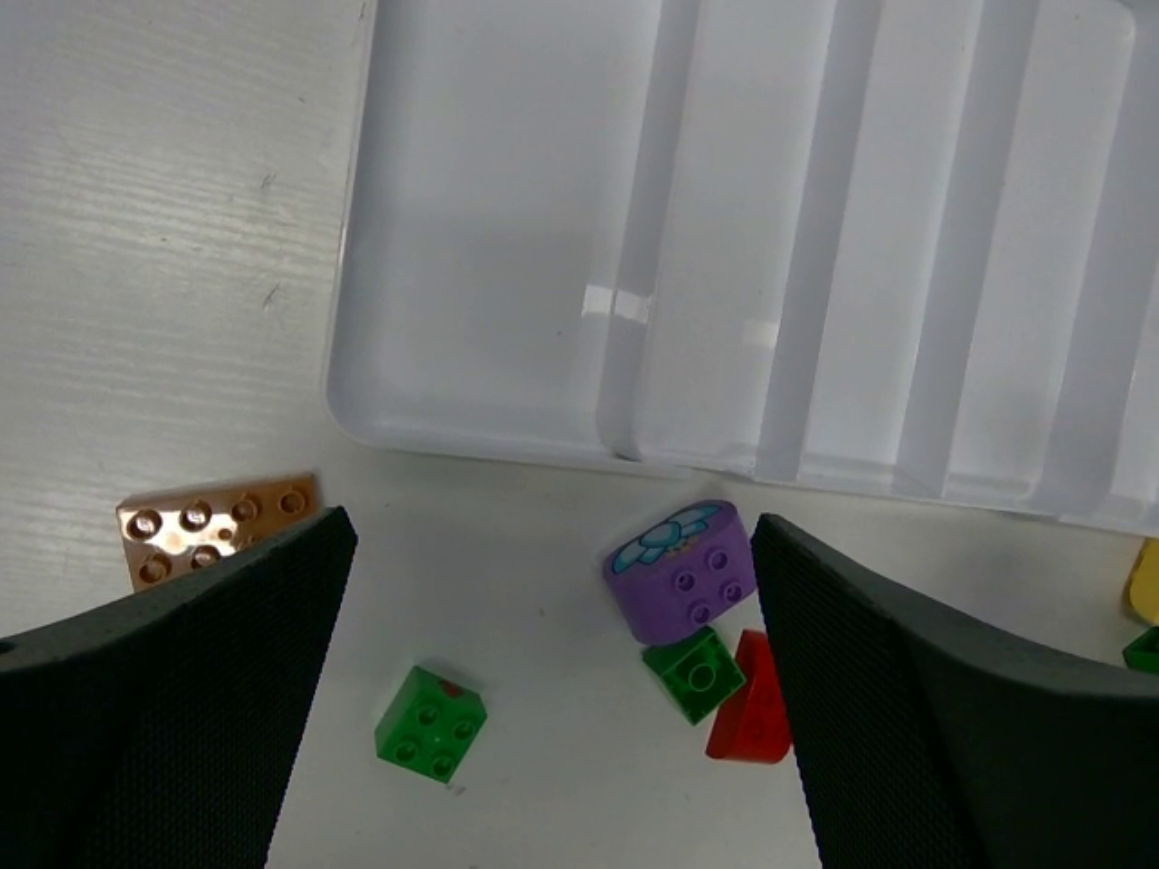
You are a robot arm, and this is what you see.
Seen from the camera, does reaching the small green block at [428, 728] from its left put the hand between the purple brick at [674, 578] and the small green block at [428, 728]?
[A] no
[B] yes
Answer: [A] no
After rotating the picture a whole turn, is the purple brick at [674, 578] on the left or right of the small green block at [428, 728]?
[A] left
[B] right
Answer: [B] right
